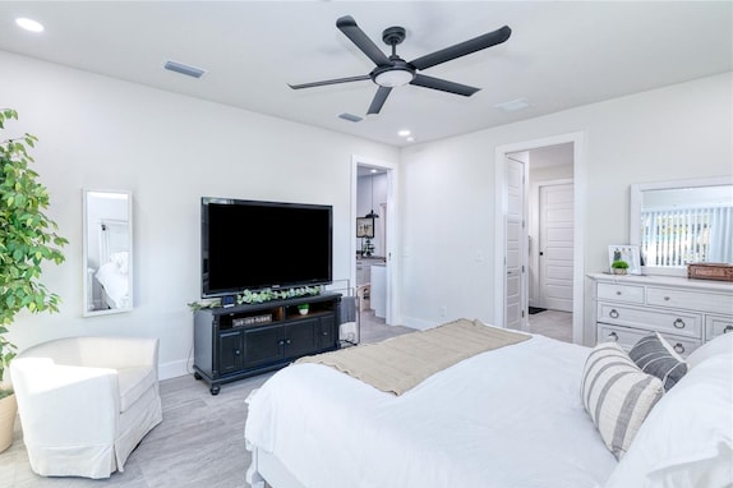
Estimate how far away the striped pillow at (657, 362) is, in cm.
145.2
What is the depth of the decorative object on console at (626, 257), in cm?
363.3
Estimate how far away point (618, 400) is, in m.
1.218
